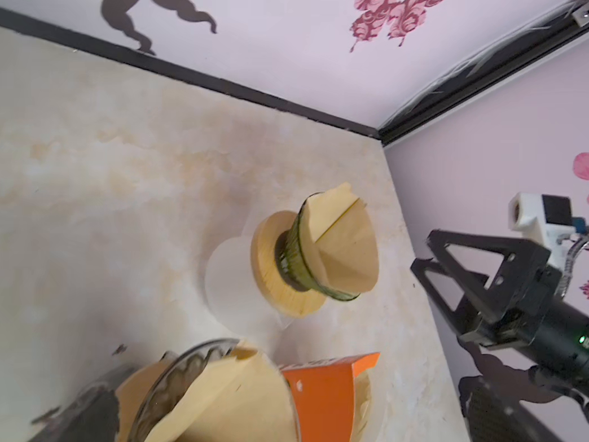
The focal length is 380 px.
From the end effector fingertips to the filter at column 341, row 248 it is 28.2 cm.
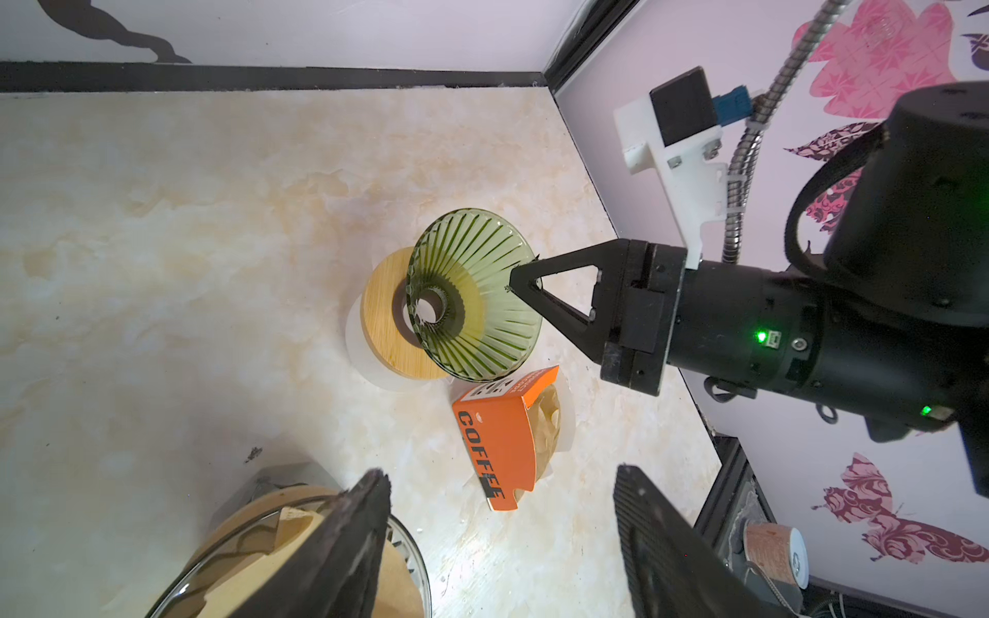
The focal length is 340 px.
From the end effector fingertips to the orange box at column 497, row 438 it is 23.4 cm.
